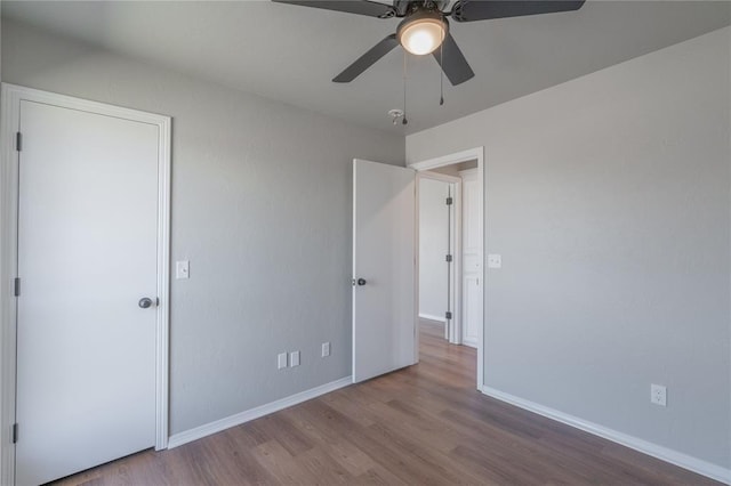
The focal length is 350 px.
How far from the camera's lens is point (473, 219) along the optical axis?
4426mm

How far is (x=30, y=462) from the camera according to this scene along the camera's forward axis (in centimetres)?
184

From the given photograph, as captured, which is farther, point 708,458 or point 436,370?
point 436,370

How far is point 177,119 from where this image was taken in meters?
2.31

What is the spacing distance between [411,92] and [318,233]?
1.36 meters

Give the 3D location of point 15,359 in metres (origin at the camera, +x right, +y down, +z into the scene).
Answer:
(-1.81, 0.60, 1.79)

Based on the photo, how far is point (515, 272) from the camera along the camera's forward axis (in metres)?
2.81

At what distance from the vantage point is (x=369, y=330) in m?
3.25

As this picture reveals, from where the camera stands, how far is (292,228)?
112 inches

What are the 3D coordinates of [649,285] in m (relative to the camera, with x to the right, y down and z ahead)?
(1.77, 0.27, 2.17)

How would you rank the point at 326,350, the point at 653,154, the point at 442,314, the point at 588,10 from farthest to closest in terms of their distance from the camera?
the point at 442,314, the point at 326,350, the point at 653,154, the point at 588,10

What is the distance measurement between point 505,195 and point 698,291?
1.35 meters

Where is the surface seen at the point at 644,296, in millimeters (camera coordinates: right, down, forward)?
(1755, 334, 2186)

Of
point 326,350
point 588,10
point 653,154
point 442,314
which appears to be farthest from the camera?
point 442,314

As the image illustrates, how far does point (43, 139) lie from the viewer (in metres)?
1.87

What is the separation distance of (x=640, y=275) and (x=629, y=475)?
3.80 ft

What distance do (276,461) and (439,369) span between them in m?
1.96

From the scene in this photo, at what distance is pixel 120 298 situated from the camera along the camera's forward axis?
6.85 feet

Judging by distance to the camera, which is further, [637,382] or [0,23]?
[637,382]

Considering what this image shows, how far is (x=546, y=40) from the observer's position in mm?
1990

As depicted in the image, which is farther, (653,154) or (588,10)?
(653,154)

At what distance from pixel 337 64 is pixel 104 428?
2.63 metres

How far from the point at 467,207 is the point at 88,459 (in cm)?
417
